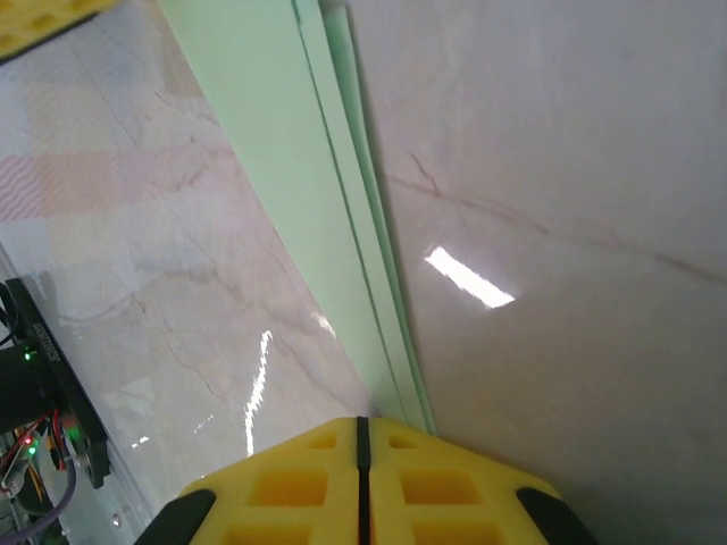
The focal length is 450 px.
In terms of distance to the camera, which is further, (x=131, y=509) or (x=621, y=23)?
(x=131, y=509)

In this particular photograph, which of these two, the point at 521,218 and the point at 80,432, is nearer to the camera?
the point at 521,218

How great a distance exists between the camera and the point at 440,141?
0.07m

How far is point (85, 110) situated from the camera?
0.549ft

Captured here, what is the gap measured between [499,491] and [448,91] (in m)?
0.06

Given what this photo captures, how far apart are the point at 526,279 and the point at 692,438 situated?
0.03 m

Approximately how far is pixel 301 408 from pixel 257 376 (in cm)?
1.9

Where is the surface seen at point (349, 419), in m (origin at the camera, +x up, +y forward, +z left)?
(-0.029, 0.088, 0.002)

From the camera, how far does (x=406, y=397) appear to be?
0.08 metres

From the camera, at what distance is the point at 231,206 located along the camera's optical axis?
0.365ft

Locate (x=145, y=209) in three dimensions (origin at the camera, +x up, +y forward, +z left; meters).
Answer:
(0.022, 0.151, 0.072)

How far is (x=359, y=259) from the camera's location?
8.2 cm

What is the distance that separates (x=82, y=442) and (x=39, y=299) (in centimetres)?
12.3

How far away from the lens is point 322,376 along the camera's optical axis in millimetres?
103

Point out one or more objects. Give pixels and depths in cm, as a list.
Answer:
- layered narrow strip [306, 193]: 8.8 cm

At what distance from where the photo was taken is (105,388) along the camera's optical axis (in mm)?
269

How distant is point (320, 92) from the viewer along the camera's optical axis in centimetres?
7.7
